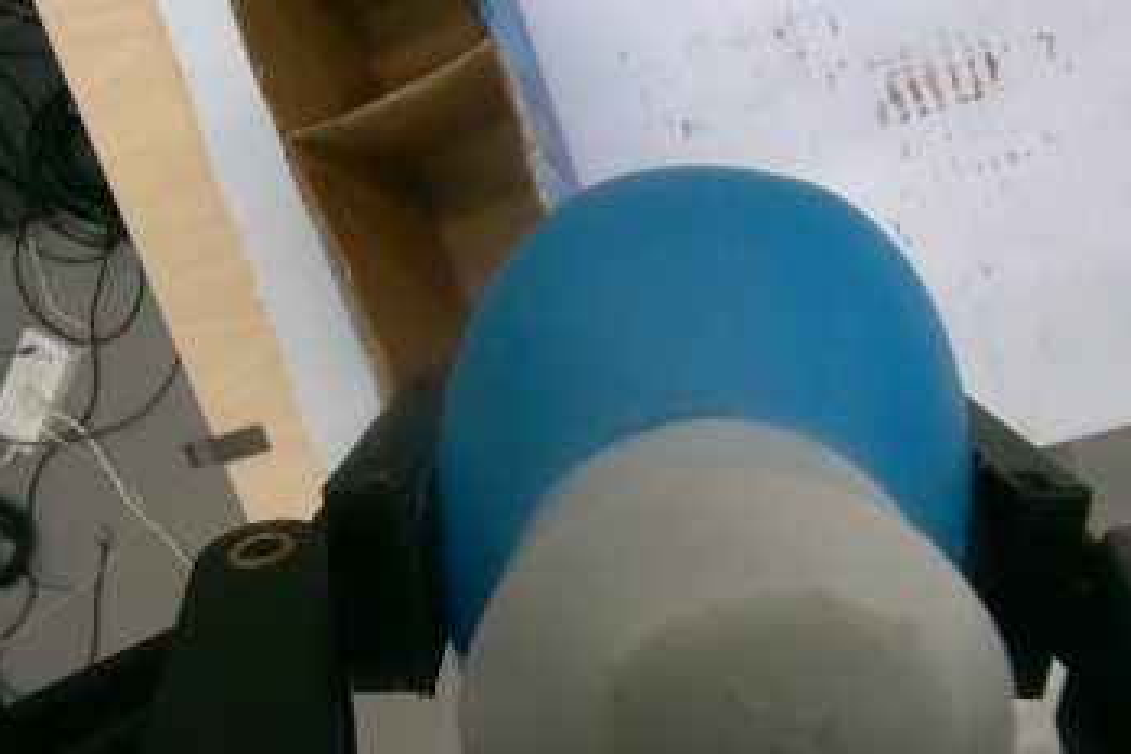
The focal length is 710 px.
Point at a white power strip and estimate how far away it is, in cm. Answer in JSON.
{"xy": [30, 385], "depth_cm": 122.9}
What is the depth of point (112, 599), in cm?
131.0
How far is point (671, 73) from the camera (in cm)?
43.3
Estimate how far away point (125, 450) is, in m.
1.25
